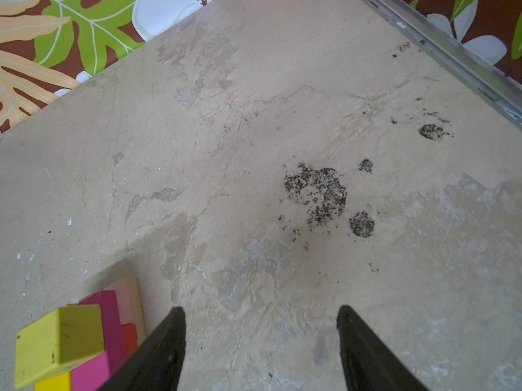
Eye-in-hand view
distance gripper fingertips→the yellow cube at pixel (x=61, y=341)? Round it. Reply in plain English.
Around 12 centimetres, I'd say.
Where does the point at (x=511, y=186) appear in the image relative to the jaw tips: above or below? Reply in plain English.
The point at (x=511, y=186) appears above the jaw tips in the image.
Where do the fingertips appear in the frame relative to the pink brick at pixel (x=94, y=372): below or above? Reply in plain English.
The fingertips appear above the pink brick at pixel (x=94, y=372) in the frame.
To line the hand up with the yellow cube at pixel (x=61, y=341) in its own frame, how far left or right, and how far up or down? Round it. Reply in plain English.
It's 11 centimetres left and 4 centimetres down in the gripper's frame.
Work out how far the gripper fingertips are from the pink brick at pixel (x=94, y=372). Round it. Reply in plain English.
I estimate 13 centimetres.
